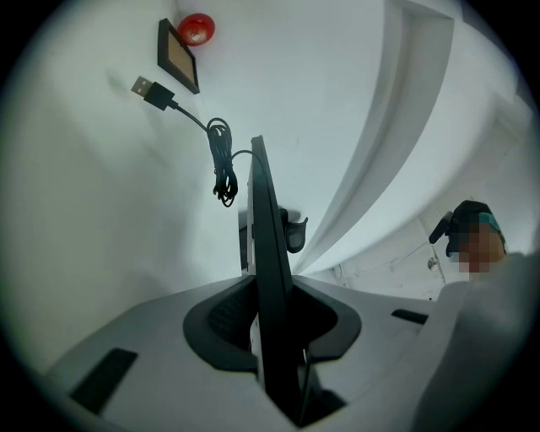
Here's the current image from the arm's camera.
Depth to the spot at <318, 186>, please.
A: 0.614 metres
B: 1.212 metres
A: 0.614 metres
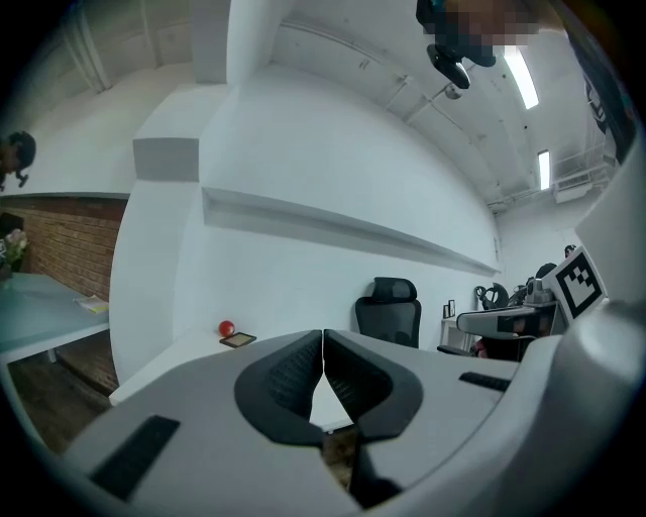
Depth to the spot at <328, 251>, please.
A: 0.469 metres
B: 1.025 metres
B: 1.025 metres
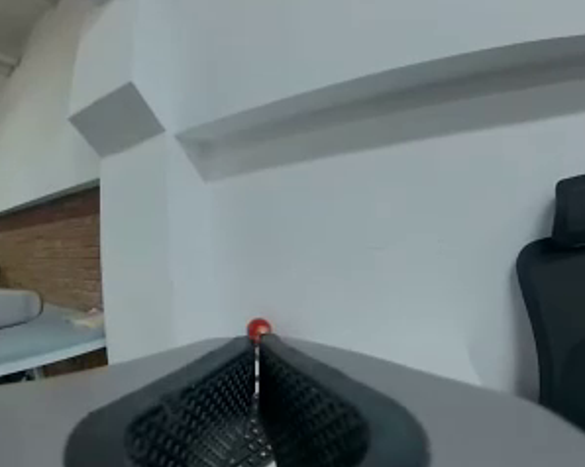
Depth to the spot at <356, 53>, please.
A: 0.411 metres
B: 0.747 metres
B: 0.747 metres
